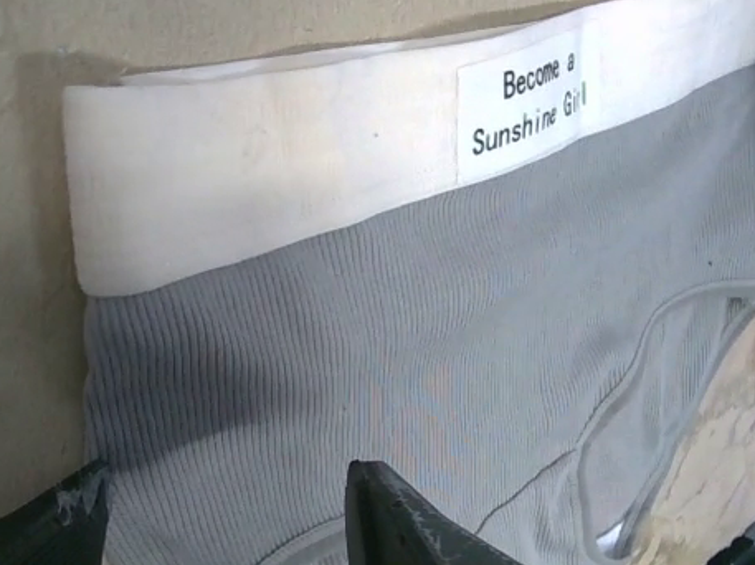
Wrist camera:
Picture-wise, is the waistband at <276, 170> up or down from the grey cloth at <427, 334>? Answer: up
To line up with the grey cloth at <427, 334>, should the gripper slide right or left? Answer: right
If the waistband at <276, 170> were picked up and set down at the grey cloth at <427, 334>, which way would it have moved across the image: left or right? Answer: right
